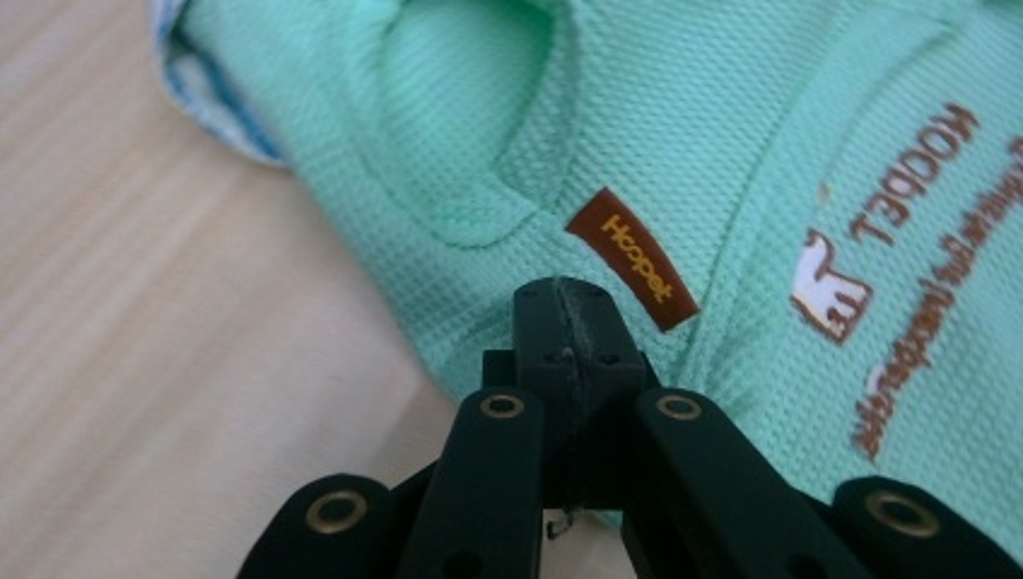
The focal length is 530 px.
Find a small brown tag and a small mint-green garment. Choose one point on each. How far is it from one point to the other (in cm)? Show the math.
Small brown tag: at (606, 223), depth ~ 9.9 cm
Small mint-green garment: at (797, 129), depth ~ 10.6 cm
Difference across the image ~ 4.5 cm
Depth difference = 10.6 - 9.9 = 0.7 cm
Straight-line distance = sqrt(difference across the image**2 + depth difference**2) = sqrt(4.5**2 + 0.7**2) = 4.6 cm
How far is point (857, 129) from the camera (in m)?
0.109
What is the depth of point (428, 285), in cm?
9.7
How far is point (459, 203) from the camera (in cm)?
10.3
